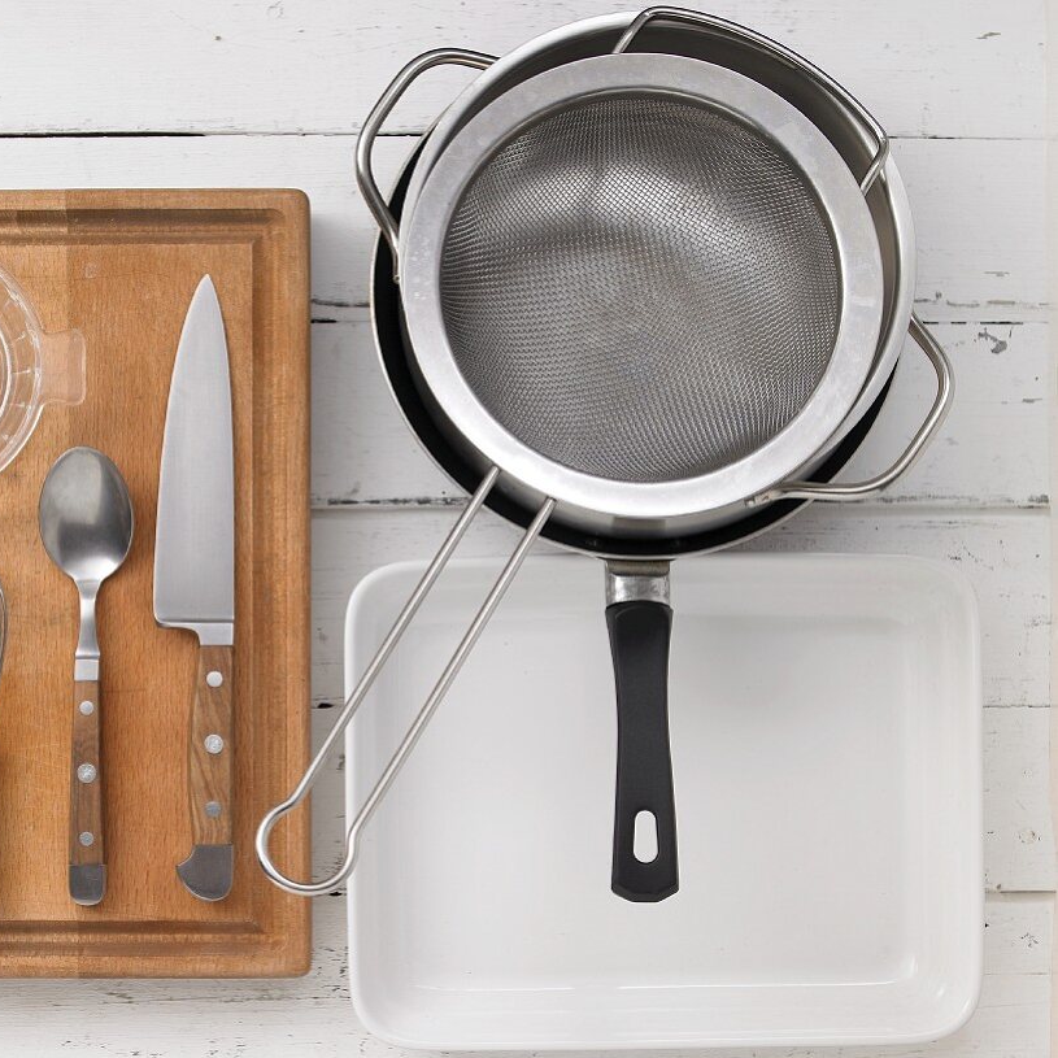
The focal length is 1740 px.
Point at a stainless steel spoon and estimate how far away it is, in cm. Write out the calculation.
Position in the image: (85, 558)
Edges: (85, 447), (88, 901)
Span in the image = √((88 − 85)² + (901 − 447)²) = 454 px
Real span ≈ 20.7 cm
Depth = focal length × real span ÷ span in the image = 1740 × 20.7 ÷ 454 = 79.3 cm
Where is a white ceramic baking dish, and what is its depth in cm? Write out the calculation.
Position in the image: (753, 789)
Edges: (368, 849), (980, 776)
Span in the image = √((980 − 368)² + (849 − 776)²) = 616 px
Real span ≈ 28.8 cm
Depth = focal length × real span ÷ span in the image = 1740 × 28.8 ÷ 616 = 81.4 cm
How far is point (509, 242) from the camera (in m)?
0.748
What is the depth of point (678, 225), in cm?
75.2
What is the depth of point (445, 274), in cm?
74.0
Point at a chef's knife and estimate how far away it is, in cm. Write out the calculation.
Position in the image: (203, 575)
Edges: (203, 281), (212, 897)
Span in the image = √((212 − 203)² + (897 − 281)²) = 616 px
Real span ≈ 28.2 cm
Depth = focal length × real span ÷ span in the image = 1740 × 28.2 ÷ 616 = 79.7 cm
